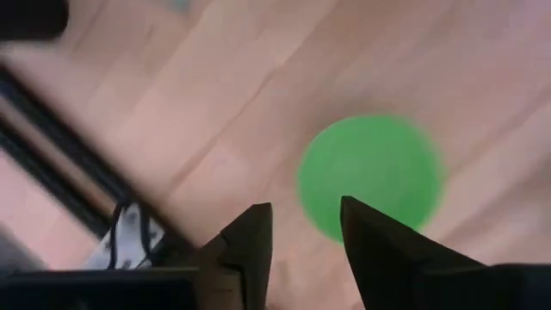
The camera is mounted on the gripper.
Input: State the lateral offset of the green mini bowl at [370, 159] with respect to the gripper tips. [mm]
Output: right: 82 millimetres
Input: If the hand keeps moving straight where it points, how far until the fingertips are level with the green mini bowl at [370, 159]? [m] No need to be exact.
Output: 0.17 metres
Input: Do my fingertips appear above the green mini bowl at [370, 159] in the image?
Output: no
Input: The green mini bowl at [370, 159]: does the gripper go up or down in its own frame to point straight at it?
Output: down
